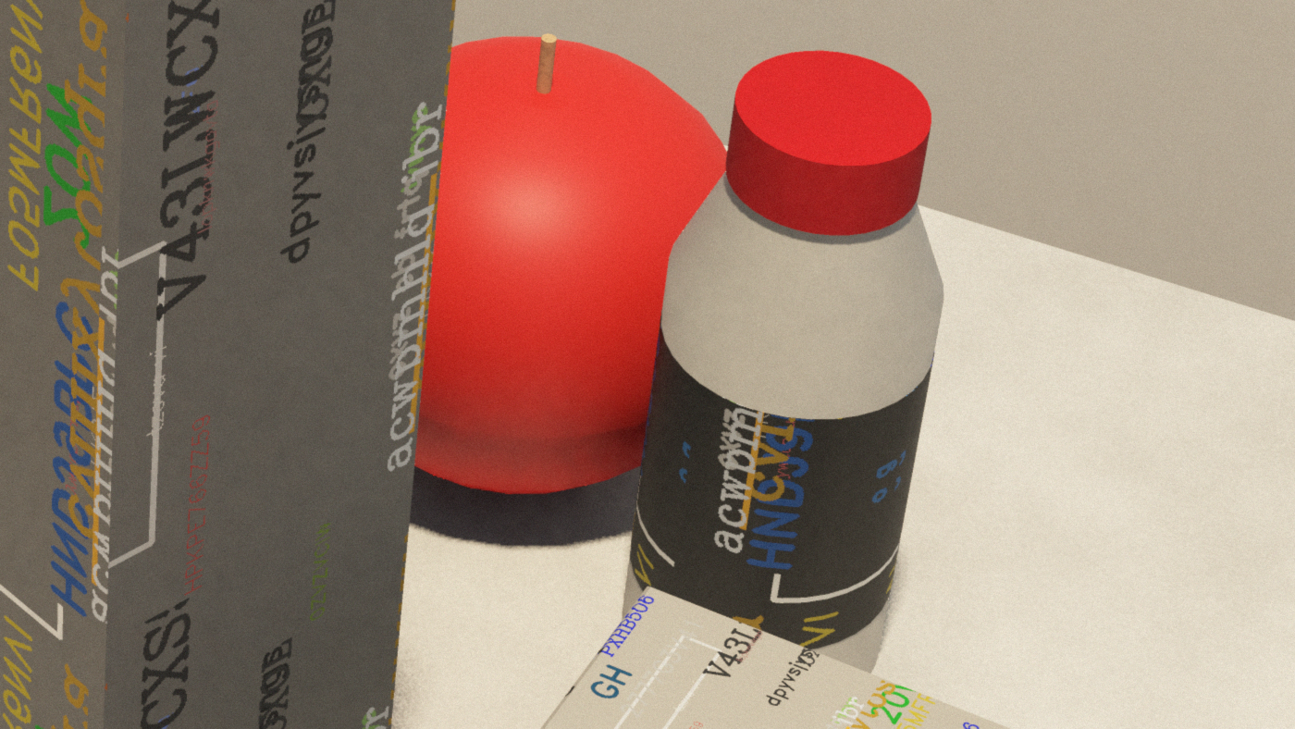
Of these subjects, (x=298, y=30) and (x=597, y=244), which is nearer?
(x=298, y=30)

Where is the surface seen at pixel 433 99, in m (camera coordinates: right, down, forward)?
(-0.028, -0.035, 0.564)

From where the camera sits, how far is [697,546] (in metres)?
0.68

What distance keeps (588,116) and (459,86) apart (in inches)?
0.88

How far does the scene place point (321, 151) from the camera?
0.55 metres

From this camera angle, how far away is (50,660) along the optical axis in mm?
586

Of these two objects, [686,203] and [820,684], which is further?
[686,203]

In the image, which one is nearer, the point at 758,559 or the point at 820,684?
the point at 820,684

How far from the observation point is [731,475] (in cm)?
66.5

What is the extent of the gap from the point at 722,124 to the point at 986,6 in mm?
89

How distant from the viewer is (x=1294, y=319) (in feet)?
3.68

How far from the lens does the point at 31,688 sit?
593mm

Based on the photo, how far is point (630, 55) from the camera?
45.41 inches

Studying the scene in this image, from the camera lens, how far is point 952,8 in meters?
1.11

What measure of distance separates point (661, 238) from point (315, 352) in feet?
0.42

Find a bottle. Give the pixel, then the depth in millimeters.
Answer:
(795, 362), 648 millimeters

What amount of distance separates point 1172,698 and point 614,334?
11.2cm

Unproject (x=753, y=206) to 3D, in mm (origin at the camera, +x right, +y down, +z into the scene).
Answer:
(16, -24, 644)
